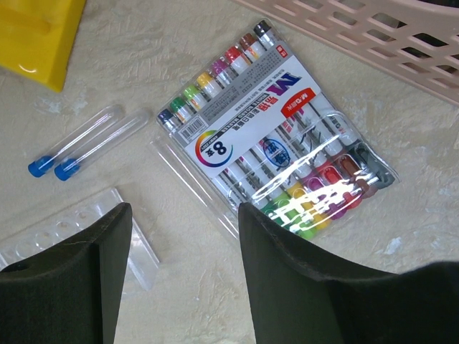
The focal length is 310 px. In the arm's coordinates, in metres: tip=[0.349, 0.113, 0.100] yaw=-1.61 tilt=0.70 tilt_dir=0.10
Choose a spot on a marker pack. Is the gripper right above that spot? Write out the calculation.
Marker pack: at (279, 130)
Spot straight below the gripper: (198, 177)
Error right in the picture: about 0.055 m
Error up in the picture: about 0.034 m
Picture right, in the arm's axes = (cos(yaw), sin(yaw)) = (cos(-1.61), sin(-1.61)) = (-0.039, -0.999)
Picture up, in the arm's axes = (-sin(yaw), cos(yaw)) = (0.999, -0.039)
Move = error right * picture right + error up * picture up = 0.055 * (-0.039, -0.999) + 0.034 * (0.999, -0.039) = (0.032, -0.056) m
Goal = tip + move = (0.349, 0.113) + (0.032, -0.056) = (0.381, 0.057) m
Length of the move = sqrt(0.032^2 + (-0.056)^2) = 0.064 m
Lined up (within 0.02 m)? 0.064 >= 0.02, so no
